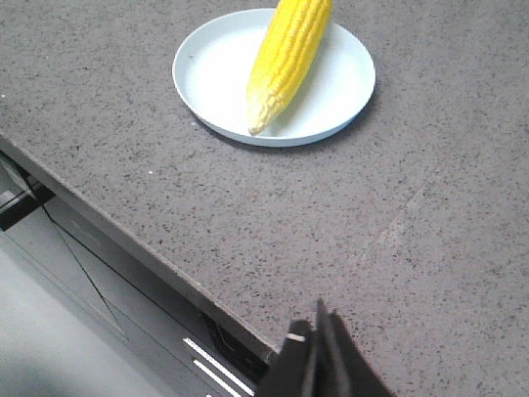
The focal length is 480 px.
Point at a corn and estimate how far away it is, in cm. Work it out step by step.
Location: (287, 51)
Edges: (257, 54), (306, 73)
Span in pixels = sqrt((306 - 257)^2 + (73 - 54)^2) = 53 px
Physical span: about 4.5 cm
Distance from the camera = focal length * physical span / span in pixels = 480 * 4.5 / 53 = 40.8 cm
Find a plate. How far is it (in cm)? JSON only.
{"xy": [213, 61], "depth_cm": 47.0}
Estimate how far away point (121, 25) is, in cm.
49.7
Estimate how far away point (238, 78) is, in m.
0.46
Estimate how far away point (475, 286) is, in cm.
34.9
